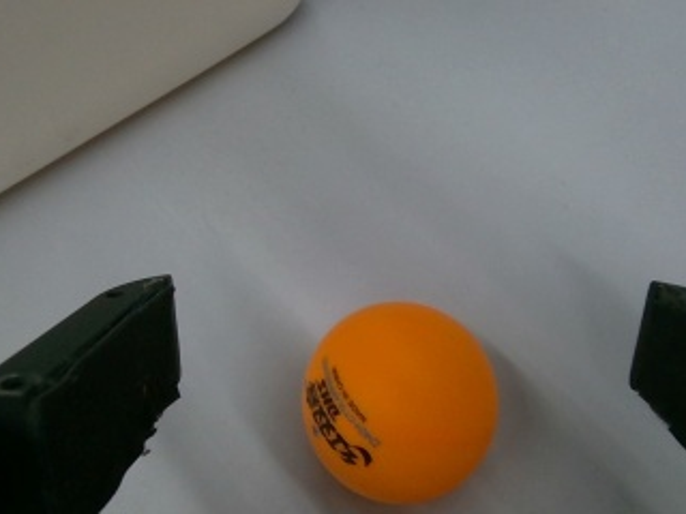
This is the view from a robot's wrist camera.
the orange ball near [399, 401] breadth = 37 millimeters
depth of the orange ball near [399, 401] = 83 millimeters
